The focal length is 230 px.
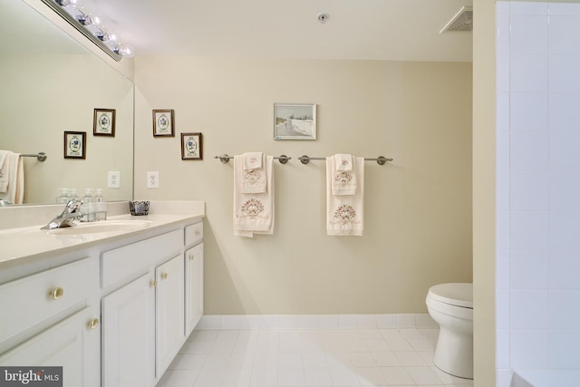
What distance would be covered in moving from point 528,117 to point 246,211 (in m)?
1.60

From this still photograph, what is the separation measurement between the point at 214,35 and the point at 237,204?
1180mm

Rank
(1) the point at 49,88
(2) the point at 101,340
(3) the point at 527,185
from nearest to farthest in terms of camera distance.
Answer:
(2) the point at 101,340
(3) the point at 527,185
(1) the point at 49,88

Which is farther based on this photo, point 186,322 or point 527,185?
point 186,322

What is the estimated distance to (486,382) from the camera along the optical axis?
3.25 ft

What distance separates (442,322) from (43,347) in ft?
5.68

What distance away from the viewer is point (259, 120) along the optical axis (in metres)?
1.83

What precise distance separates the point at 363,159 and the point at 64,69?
194 centimetres

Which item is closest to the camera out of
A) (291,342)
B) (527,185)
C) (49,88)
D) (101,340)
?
(101,340)

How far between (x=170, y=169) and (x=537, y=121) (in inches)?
84.7

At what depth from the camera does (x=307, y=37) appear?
160cm

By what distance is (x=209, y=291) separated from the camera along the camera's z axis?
181 cm

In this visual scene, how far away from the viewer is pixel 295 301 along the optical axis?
1824mm

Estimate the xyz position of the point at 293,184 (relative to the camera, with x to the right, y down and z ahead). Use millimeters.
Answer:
(25, -71, 1831)

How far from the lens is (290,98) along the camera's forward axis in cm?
183

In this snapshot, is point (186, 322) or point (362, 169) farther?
point (362, 169)

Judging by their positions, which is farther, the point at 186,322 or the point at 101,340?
the point at 186,322

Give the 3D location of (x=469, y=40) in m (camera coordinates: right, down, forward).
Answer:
(1.28, -1.09, 1.65)

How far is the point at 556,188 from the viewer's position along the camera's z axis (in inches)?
38.1

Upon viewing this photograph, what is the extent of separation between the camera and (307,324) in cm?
181

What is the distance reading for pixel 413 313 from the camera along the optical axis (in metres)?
1.85

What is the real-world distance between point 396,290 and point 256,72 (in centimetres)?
206

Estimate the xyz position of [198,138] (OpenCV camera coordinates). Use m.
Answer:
(-0.71, -0.43, 1.80)
